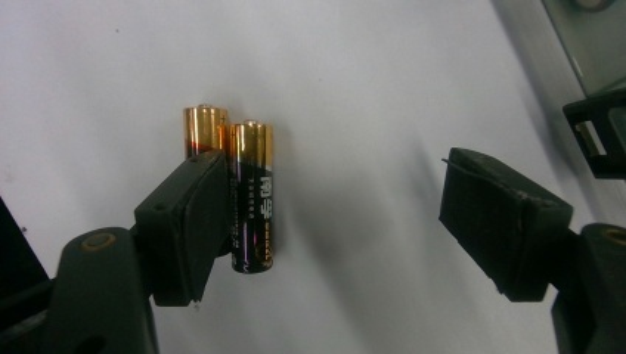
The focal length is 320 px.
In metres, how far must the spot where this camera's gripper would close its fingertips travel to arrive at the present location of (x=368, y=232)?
0.018

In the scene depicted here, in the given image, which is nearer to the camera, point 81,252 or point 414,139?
point 81,252

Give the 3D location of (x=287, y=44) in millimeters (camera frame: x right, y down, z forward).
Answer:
(-9, -45, 110)

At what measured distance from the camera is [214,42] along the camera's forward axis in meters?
0.111

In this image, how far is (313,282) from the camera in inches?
4.63

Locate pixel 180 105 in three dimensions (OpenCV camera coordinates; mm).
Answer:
(-46, -25, 113)

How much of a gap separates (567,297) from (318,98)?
8.5cm

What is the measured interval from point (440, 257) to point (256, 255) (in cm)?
6.6

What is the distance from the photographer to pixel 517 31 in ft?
0.354

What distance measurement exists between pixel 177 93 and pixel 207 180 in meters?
0.051

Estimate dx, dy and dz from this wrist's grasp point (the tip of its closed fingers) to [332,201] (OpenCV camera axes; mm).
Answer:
(-2, 2, 2)

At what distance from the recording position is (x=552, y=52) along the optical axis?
0.108m

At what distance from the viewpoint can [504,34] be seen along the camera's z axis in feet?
0.355

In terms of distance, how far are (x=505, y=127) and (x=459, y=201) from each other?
4.5cm

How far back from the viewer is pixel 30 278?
121 mm

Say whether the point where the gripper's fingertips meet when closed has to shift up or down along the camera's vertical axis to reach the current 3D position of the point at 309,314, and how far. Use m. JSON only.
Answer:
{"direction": "down", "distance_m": 0.045}

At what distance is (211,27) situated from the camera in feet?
0.361

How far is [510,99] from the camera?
0.110 meters

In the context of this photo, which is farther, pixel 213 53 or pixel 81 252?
pixel 213 53

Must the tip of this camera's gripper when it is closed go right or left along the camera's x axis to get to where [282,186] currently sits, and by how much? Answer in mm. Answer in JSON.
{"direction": "left", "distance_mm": 19}

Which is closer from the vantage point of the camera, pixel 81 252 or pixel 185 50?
pixel 81 252

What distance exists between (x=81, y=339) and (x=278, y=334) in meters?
0.085

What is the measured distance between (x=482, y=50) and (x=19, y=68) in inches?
6.37

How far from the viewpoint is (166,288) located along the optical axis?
0.068m

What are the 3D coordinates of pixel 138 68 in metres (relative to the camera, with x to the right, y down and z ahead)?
(-0.061, -0.038, 0.112)
